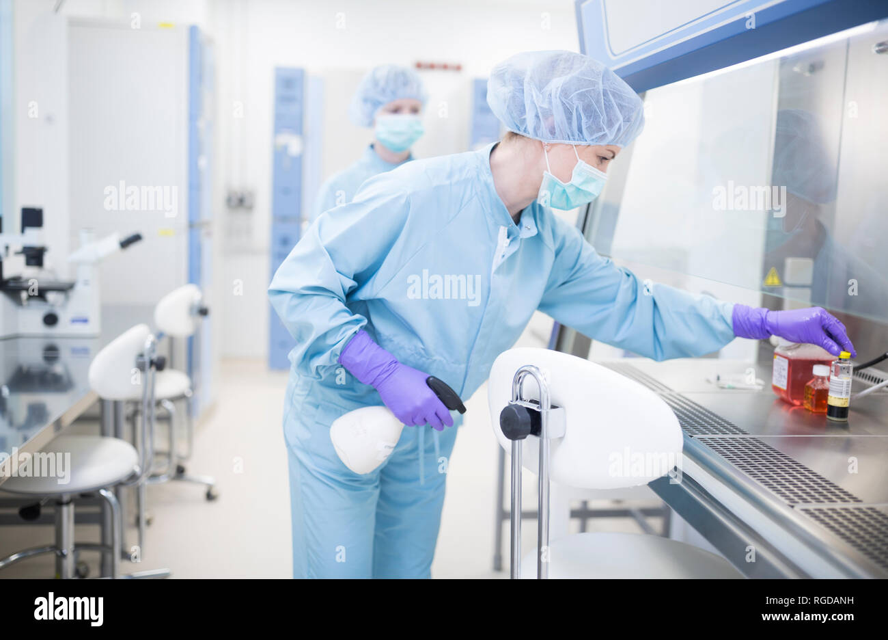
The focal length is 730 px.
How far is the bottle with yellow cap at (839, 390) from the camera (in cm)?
159.6
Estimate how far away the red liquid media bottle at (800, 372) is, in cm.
173.2
